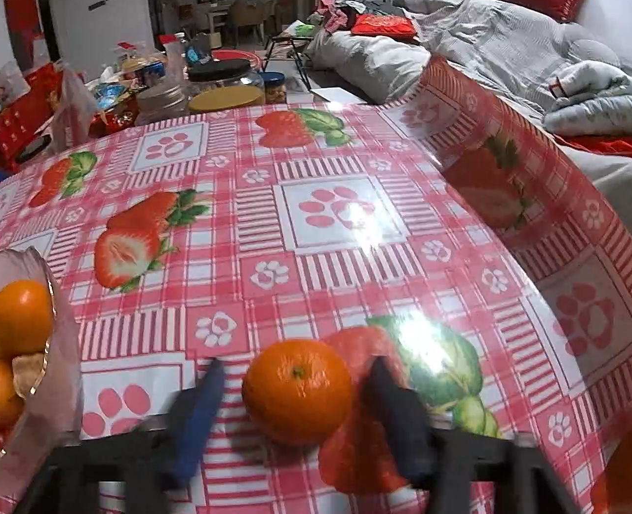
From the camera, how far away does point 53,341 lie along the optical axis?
7.8cm

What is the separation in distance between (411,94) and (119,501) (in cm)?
42.4

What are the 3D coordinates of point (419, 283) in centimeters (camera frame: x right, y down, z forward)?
(5.7, 1.3, 15.8)

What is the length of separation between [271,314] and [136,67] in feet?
3.069

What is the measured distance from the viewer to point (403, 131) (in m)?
0.280

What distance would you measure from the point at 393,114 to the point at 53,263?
35.0 centimetres

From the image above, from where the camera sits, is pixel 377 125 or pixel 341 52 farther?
pixel 341 52

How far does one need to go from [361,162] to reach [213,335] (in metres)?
0.175

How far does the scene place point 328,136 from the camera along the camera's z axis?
26.5cm

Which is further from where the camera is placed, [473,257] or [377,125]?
[377,125]

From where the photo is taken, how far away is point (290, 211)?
19.2 centimetres

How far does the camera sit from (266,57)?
1.759 metres

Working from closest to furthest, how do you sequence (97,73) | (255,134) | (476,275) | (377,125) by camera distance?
(476,275), (255,134), (377,125), (97,73)

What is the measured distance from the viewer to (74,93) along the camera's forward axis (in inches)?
14.26

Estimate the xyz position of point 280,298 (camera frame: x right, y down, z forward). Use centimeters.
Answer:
(-1.7, 2.1, 14.8)

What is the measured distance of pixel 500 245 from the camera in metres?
0.179

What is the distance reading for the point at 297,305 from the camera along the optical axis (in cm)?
14.6
